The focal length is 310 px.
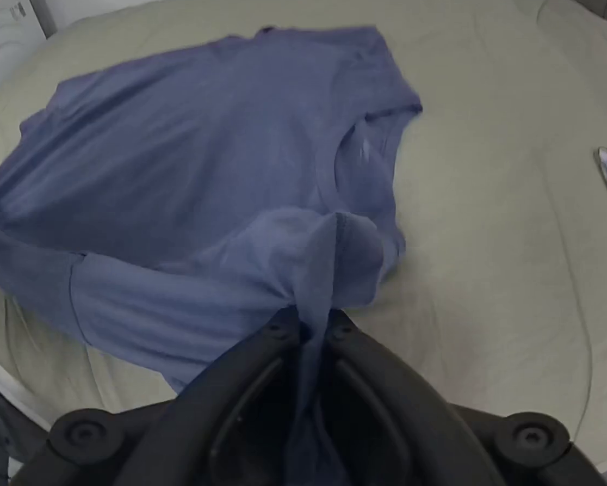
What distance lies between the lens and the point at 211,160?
0.282m

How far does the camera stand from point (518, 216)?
0.738 feet

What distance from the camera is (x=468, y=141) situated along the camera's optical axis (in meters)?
0.270

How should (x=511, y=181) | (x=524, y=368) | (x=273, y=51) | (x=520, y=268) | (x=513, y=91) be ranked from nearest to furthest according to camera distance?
(x=524, y=368), (x=520, y=268), (x=511, y=181), (x=513, y=91), (x=273, y=51)

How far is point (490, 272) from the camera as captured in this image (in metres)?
0.209

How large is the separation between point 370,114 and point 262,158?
4.76 inches

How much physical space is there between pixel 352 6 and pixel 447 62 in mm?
280

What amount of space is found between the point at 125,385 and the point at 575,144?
49.5 cm

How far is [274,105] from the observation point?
1.005 feet

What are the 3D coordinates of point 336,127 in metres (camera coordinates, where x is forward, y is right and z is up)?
(0.280, 0.032, 0.110)

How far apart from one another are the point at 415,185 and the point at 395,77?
6.41 inches

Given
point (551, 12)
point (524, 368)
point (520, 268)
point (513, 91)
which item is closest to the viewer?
point (524, 368)

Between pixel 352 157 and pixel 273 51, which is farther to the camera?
pixel 273 51

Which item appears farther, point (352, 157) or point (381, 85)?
point (381, 85)

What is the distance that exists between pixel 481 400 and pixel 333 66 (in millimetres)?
374

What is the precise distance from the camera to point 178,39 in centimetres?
48.3

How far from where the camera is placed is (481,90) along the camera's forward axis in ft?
0.994

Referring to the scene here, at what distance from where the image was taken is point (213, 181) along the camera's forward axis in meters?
0.273

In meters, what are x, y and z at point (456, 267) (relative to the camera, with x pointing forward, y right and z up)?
(0.216, 0.114, -0.022)

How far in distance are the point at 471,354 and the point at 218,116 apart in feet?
1.051

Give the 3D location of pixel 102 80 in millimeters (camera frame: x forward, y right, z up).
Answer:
(385, -334, 243)

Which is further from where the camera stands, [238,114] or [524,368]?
[238,114]

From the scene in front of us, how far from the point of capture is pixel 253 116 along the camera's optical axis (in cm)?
30.3
